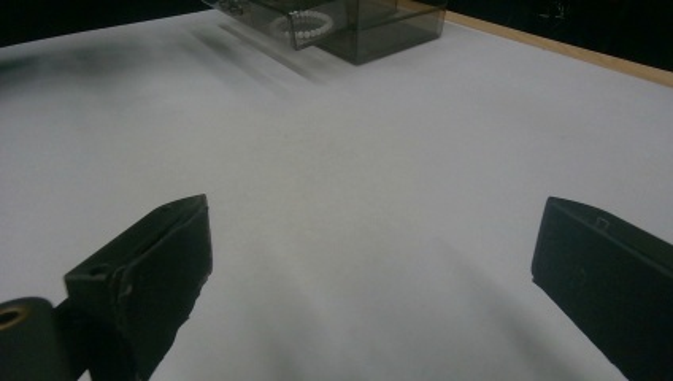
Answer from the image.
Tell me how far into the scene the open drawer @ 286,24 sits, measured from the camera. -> approx. 29.5 centimetres
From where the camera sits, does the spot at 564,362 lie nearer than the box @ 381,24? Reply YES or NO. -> YES
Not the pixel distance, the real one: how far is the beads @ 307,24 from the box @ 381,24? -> approx. 8.5 centimetres
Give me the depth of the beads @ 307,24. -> approx. 30.0 centimetres
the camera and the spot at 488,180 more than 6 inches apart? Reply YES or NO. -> YES
